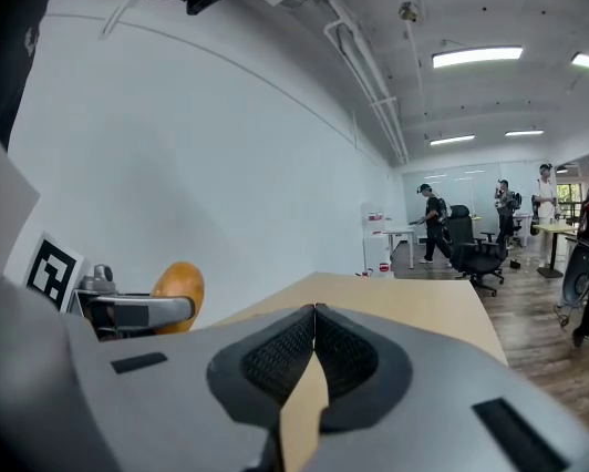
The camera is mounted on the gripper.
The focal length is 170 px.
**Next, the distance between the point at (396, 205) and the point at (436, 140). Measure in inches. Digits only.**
84.1

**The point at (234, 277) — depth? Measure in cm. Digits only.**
77.7

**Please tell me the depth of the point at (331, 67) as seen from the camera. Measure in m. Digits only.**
1.553

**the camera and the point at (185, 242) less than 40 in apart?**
Yes

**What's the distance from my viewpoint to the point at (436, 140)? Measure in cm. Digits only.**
280.1

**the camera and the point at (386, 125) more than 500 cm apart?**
No

